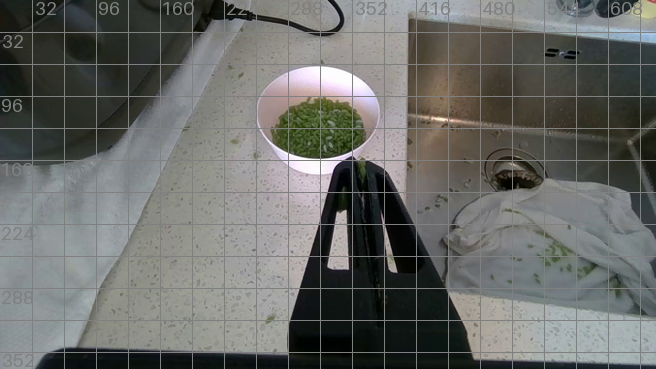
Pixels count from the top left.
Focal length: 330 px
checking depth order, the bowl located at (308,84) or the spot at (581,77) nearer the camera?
The bowl located at (308,84)
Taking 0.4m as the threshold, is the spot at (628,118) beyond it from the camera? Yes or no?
Yes
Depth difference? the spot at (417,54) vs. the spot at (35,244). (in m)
0.228m
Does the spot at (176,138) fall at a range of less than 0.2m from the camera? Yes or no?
No
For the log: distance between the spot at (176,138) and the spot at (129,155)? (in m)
0.051m
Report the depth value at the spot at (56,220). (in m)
0.322m
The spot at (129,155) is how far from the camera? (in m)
0.362m
